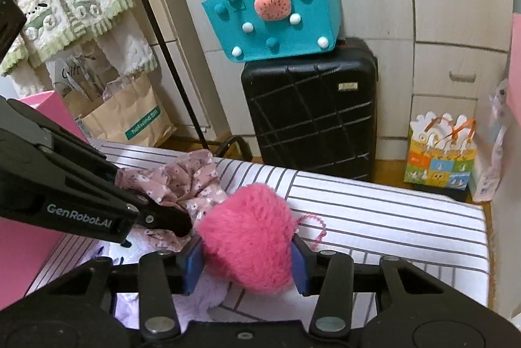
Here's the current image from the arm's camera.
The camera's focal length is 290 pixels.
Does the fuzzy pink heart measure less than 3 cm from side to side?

No

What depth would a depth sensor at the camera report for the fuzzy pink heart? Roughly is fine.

In this image, the depth of the fuzzy pink heart is roughly 14 cm.

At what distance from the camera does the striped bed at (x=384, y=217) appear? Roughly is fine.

The distance between the lens and the striped bed is 17 cm.

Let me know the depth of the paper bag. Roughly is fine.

The paper bag appears at a camera distance of 104 cm.

